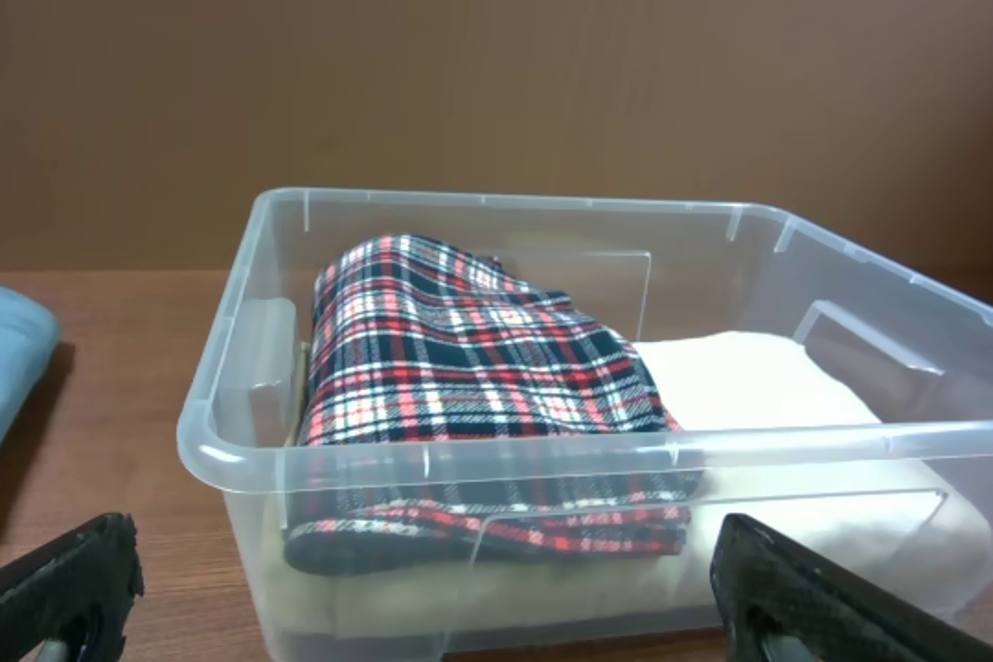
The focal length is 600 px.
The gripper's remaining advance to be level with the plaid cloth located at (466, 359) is 18 centimetres.
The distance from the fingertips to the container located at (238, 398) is 14 centimetres.
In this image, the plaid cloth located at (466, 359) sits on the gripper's right.
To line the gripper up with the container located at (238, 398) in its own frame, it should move 7 centimetres left and 5 centimetres down.
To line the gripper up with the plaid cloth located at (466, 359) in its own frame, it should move 2 centimetres right and 6 centimetres down.
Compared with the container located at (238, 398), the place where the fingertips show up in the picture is lower.
